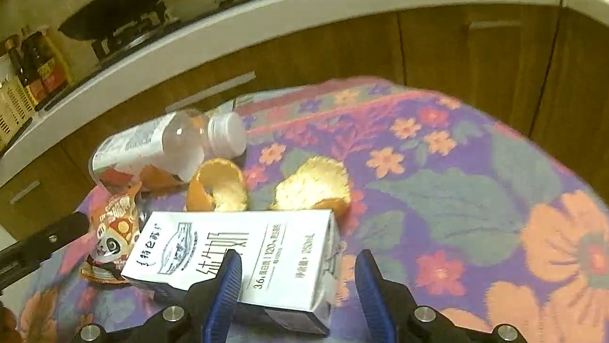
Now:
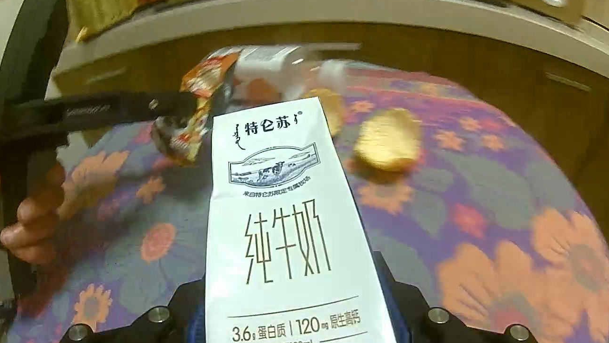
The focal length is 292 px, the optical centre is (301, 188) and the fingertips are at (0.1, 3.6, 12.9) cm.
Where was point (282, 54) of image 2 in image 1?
[161, 129]
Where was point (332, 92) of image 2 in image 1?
[226, 160]
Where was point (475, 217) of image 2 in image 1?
[445, 268]
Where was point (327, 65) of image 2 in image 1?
[214, 122]
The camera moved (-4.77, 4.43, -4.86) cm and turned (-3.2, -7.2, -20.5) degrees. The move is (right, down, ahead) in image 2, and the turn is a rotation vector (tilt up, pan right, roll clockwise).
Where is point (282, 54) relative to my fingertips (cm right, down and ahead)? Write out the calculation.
In image 1: (161, 129)
Lens distortion: too large to triangulate
Depth ≈ 29.5 cm
Right of the camera ≈ -2.0 cm
Down from the camera ≈ -14.7 cm
Offset = (right, down, depth) − fingertips = (-2.0, -14.7, 29.5) − (0.1, 3.6, 12.9) = (-2.1, -18.3, 16.6) cm
Between the fingers? no
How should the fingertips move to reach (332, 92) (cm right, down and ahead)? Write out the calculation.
In image 1: (226, 160)
Lens distortion: small
With the camera's turn undone = (226, 160) rotated by (3.2, 7.2, 20.5) degrees = (280, 127)
Disparity in x = 280 − 332 = -52 px
Pixels from centre = 280 − 301 = -21 px
Depth = (focal length × move right − pixels from centre × move ahead) ÷ disparity = (292 × (-4.77) − (-21) × (-4.86)) ÷ (-52) = (-1392.84 − 102.06) ÷ (-52) = -1494.9 ÷ (-52) = 28.7 cm
Right of the camera ≈ 3.3 cm
Down from the camera ≈ -9.8 cm
Offset = (right, down, depth) − fingertips = (3.3, -9.8, 28.7) − (0.1, 3.6, 12.9) = (3.2, -13.4, 15.8) cm
Between the fingers? no
